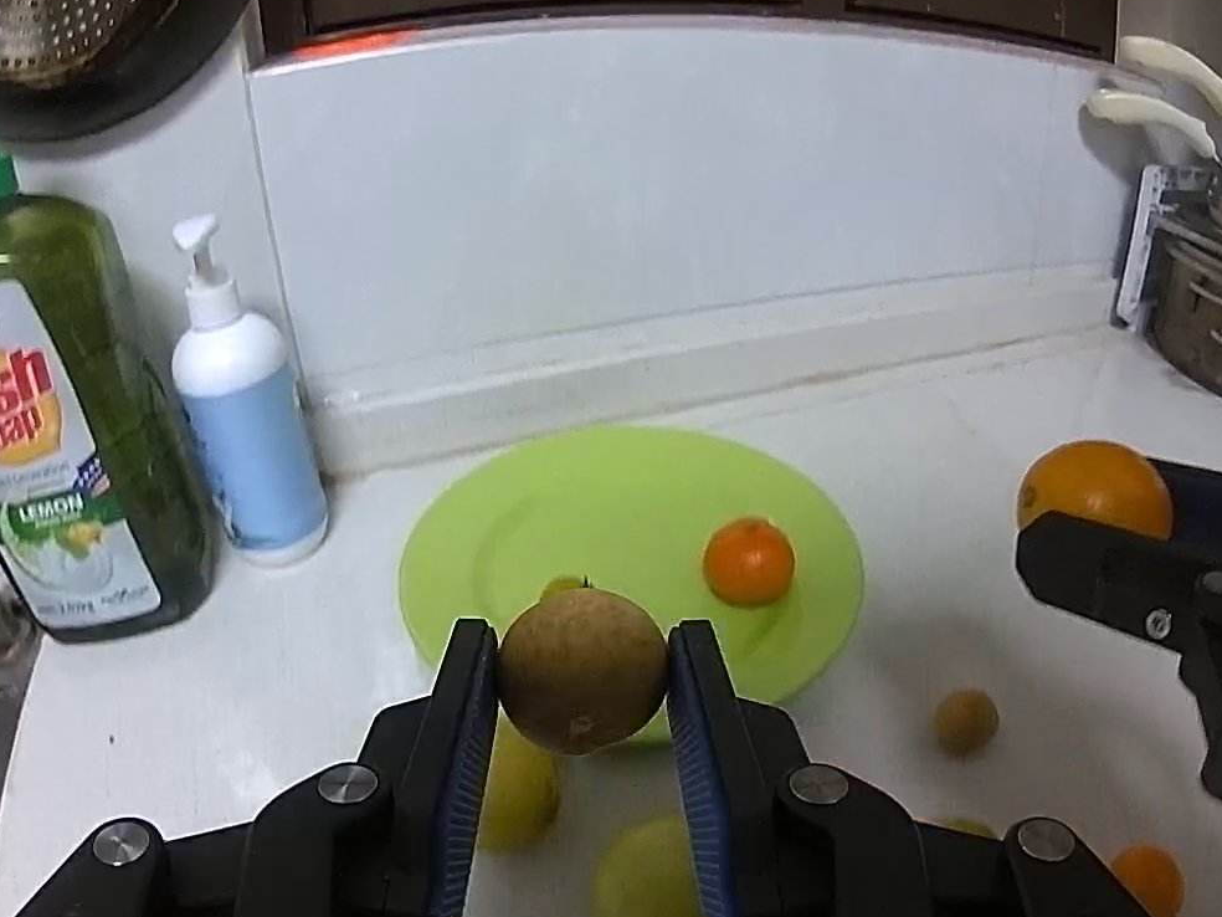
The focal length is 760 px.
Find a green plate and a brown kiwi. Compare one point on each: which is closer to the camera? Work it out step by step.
Green plate: pixel (621, 508), depth ≈ 41.4 cm
Brown kiwi: pixel (586, 655), depth ≈ 10.7 cm
Depths: 10.7 < 41.4
Closer: brown kiwi
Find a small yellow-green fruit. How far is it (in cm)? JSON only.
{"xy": [641, 890], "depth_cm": 20.0}
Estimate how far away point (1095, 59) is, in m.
0.558
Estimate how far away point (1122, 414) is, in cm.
48.1
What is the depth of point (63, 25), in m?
0.258
